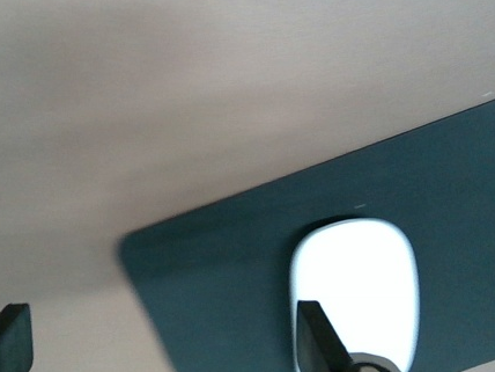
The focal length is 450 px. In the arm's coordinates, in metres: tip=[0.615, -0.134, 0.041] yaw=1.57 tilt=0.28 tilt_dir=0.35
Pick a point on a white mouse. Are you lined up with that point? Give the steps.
White mouse: at (354, 265)
Where the gripper would land: (161, 233)
Error right in the image ≈ 0.092 m
Error up in the image ≈ -0.019 m
Image right, in the arm's axes = (cos(yaw), sin(yaw)) = (cos(1.57), sin(1.57)) = (0.001, 1.000)
Image up, in the arm's axes = (-sin(yaw), cos(yaw)) = (-1.000, 0.001)
Move = error right × image right + error up × image up = 0.092 × (0.001, 1.000) + (-0.019) × (-1.000, 0.001) = (0.019, 0.092) m
Target = tip + move = (0.615, -0.134) + (0.019, 0.092) = (0.634, -0.042) m
Distance to move = √(0.019² + 0.092²) = 0.094 m
Lined up (within 0.02 m)? 0.094 ≥ 0.02, so no
